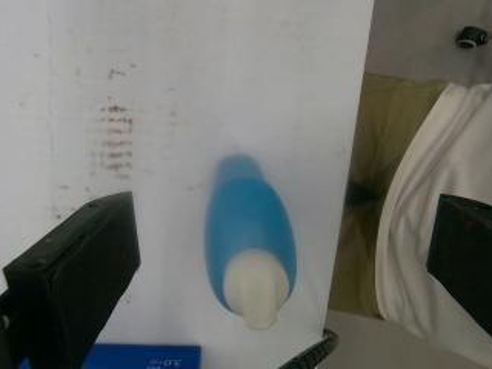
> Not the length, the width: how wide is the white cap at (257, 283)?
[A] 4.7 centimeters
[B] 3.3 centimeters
B
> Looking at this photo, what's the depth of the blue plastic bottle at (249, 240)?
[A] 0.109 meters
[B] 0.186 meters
B
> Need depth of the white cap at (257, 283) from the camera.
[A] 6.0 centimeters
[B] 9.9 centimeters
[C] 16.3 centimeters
C
